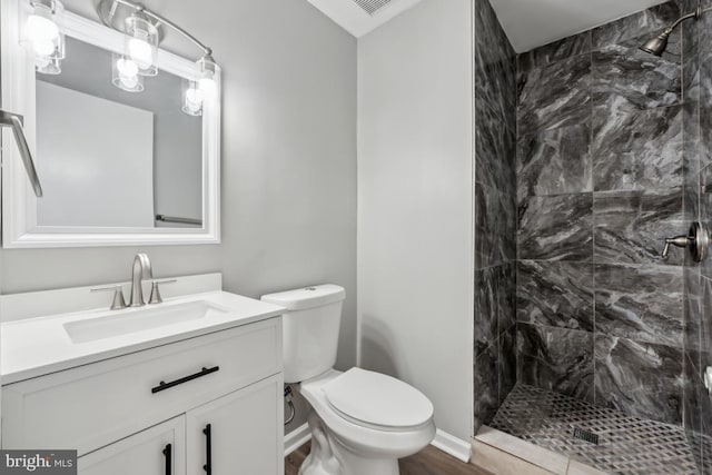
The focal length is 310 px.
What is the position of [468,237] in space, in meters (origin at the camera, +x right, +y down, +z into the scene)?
(0.58, 0.00, 1.60)

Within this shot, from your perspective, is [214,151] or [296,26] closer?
[214,151]

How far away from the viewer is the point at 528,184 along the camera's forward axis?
7.41 ft

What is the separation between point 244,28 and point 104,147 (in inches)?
33.3

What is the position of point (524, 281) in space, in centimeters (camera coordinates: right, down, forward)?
(122, 32, 228)

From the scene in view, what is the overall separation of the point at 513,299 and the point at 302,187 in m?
1.67

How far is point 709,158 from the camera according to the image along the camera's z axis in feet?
3.79

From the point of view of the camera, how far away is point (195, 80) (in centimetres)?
134

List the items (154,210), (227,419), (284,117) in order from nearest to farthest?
(227,419) → (154,210) → (284,117)

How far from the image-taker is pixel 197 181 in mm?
1357

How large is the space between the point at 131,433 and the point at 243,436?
1.12 ft

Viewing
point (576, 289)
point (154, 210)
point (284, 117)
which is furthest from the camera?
point (576, 289)

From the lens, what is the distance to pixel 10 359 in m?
0.65

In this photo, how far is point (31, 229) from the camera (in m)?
0.96

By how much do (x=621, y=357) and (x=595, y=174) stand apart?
45.1 inches

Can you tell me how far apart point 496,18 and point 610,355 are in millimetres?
2195

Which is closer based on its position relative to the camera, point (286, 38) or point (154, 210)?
point (154, 210)

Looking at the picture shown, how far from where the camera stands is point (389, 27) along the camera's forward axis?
1.94 m

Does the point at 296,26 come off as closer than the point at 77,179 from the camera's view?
No

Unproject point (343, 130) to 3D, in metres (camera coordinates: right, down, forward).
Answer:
(-0.08, -0.68, 2.00)

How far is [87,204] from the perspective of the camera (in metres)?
1.07

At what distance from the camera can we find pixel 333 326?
1.56 m

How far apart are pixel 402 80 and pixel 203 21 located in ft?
3.54
